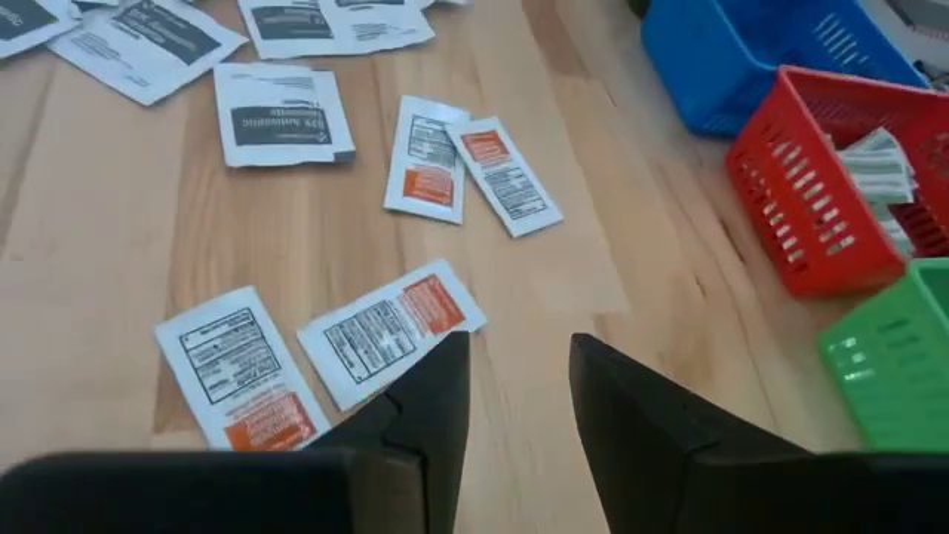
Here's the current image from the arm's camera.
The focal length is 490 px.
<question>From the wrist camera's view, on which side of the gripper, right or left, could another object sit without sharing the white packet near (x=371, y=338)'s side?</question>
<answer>right</answer>
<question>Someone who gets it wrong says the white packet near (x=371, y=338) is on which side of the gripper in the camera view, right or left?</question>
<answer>right</answer>
